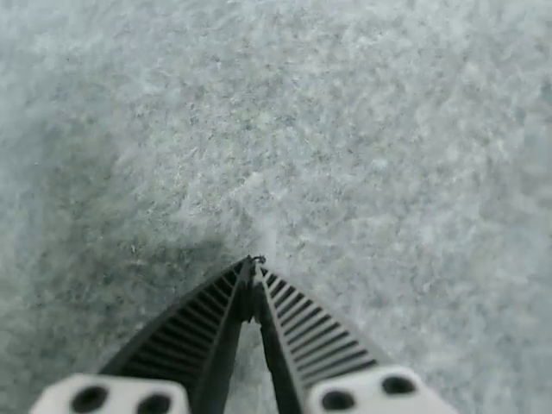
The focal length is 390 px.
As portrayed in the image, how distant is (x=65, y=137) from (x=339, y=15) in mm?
129

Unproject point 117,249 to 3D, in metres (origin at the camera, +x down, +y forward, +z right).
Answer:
(0.017, 0.154, -0.062)

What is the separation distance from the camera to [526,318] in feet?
0.427

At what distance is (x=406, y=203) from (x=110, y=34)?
152 mm

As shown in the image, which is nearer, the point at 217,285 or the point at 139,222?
the point at 217,285

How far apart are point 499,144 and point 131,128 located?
14.7 centimetres

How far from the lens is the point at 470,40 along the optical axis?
0.159m

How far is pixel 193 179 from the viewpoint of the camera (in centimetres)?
15.7

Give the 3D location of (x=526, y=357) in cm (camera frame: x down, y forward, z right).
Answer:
(4.9, 12.7, 8.2)

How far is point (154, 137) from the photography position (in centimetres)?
16.4

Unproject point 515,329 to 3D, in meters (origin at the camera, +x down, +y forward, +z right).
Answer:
(0.041, 0.130, 0.079)

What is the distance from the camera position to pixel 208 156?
15.9 cm

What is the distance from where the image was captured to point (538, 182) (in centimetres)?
14.1

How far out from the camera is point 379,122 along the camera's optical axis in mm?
154

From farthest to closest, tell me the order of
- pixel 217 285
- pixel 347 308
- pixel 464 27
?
1. pixel 464 27
2. pixel 347 308
3. pixel 217 285

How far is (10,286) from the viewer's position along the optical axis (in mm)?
155

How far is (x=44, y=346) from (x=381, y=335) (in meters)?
0.125

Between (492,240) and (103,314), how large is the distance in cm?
14.5

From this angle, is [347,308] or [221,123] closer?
[347,308]

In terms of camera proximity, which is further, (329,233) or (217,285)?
(329,233)

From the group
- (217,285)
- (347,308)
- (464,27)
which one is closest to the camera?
(217,285)

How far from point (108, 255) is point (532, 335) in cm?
15.5

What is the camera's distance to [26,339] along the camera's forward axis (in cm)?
14.9
